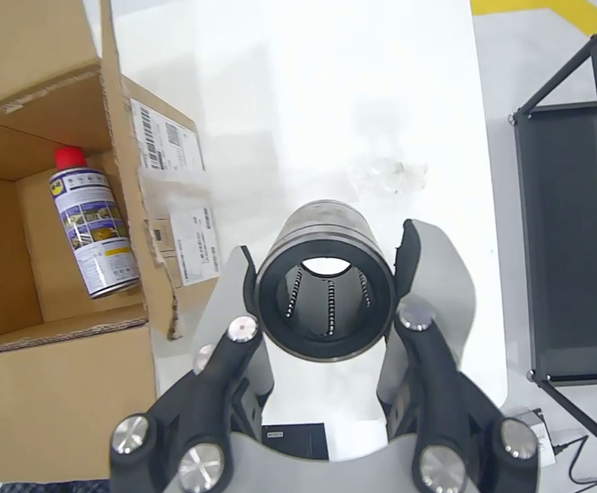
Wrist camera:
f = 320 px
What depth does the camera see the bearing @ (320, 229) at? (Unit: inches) about 4.2 inches
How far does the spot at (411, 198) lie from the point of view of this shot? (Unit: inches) about 15.4 inches
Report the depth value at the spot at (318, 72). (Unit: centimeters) about 41.5 centimeters
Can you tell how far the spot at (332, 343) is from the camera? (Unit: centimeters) about 11.1 centimeters
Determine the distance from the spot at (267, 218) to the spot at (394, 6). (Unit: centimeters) about 32.2 centimeters
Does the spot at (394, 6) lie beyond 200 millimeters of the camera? yes
